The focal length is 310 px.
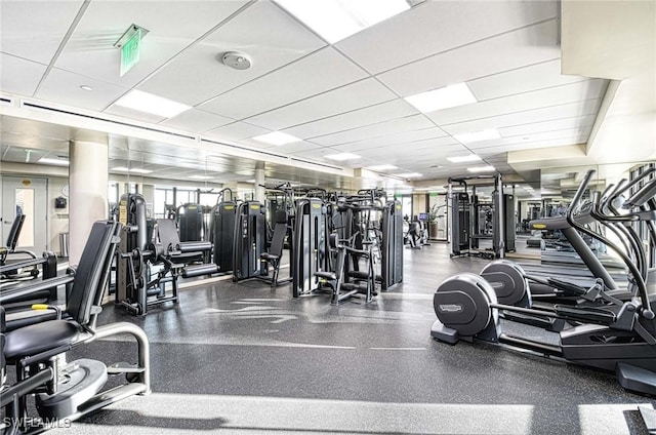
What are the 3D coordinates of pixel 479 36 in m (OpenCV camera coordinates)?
(1.20, -1.43, 2.43)

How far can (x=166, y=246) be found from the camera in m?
4.25

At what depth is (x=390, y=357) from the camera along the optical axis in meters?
2.70

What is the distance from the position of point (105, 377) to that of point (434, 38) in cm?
343

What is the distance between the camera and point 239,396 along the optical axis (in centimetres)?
211

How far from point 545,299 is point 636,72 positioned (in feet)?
9.65

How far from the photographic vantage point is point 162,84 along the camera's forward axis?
331 cm

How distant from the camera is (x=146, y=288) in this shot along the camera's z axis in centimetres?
396

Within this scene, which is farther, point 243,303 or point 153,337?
point 243,303

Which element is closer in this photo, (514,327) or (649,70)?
(649,70)

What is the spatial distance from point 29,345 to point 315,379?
1.72 metres

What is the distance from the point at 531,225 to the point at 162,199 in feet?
26.2

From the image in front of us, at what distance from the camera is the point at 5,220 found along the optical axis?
24.9 ft

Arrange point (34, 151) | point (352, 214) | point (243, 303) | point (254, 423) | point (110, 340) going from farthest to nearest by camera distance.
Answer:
1. point (34, 151)
2. point (352, 214)
3. point (243, 303)
4. point (110, 340)
5. point (254, 423)

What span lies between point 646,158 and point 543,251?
322 cm

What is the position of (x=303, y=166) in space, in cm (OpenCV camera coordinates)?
(-61, -129, 781)

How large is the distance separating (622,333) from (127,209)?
17.8 feet

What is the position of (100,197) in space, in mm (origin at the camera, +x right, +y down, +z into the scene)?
(-3431, -302, 4641)

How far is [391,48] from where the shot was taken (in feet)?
8.57

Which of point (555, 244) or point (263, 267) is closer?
point (263, 267)

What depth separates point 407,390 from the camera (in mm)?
2178

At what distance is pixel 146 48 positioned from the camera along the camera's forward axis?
8.46ft

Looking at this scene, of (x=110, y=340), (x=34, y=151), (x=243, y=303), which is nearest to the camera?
(x=110, y=340)
